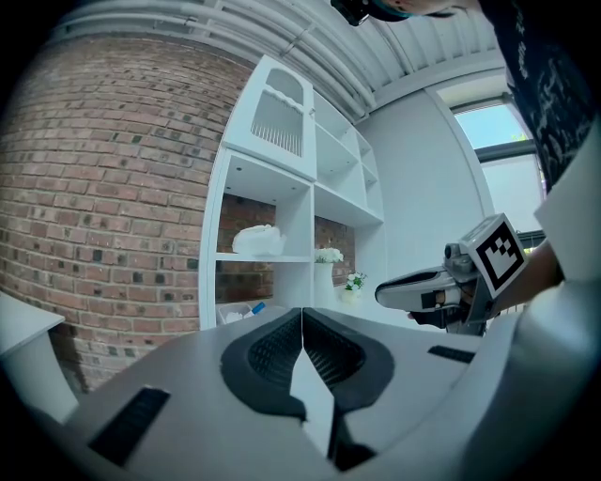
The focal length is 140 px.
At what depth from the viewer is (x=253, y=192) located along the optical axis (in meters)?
0.479

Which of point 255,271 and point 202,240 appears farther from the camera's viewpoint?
point 255,271

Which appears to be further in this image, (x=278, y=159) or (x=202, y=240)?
(x=278, y=159)

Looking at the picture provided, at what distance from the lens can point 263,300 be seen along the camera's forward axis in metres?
0.549

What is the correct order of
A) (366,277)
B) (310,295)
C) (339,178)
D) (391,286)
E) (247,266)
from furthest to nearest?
(366,277) → (339,178) → (247,266) → (310,295) → (391,286)

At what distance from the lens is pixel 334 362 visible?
68 mm

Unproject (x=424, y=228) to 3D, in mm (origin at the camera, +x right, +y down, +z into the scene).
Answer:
(903, -81, 833)

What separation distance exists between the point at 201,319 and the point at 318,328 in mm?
260

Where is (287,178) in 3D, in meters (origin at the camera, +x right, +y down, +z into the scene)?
(-0.037, -0.183, 0.397)

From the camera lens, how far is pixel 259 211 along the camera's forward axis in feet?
2.129

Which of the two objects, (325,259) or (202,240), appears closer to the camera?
(202,240)

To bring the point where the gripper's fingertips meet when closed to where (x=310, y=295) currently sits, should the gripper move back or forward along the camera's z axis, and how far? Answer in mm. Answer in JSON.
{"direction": "forward", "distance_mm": 287}

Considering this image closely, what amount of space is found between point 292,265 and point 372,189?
2.780 ft

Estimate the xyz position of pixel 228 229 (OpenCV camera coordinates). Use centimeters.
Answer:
(-29.7, -4.2, 55.0)

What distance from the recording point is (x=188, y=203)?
45.0cm

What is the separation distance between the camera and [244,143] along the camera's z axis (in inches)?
11.58

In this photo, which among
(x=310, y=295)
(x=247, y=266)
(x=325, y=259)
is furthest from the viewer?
(x=247, y=266)

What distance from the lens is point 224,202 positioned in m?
0.544

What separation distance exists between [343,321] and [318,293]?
43.5cm

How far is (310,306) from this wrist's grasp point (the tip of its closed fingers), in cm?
31.7

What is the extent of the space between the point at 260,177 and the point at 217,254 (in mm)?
256

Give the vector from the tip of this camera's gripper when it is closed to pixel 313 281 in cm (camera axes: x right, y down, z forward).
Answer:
(3.0, 6.9, 29.8)

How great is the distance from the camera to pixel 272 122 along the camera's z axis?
1.172 feet

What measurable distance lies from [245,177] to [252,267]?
379 mm

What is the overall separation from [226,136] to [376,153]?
1408 millimetres

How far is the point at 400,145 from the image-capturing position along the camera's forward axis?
3.230ft

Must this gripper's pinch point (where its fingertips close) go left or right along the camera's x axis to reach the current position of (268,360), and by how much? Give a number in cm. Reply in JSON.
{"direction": "left", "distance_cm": 2.6}
